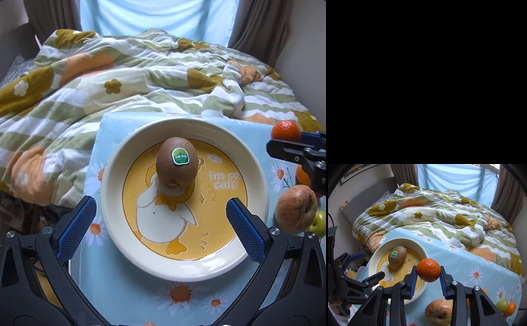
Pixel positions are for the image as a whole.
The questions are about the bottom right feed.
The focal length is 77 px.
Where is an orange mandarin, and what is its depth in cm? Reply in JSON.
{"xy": [428, 270], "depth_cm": 9.5}
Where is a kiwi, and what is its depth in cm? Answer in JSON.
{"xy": [397, 257], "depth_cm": 19.3}
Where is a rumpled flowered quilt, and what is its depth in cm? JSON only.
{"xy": [433, 214], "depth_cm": 55.5}
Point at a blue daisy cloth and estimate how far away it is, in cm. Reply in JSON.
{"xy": [471, 263], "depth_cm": 20.6}
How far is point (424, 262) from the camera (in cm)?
10.3
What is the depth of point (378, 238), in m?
0.551
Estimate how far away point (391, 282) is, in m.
0.191
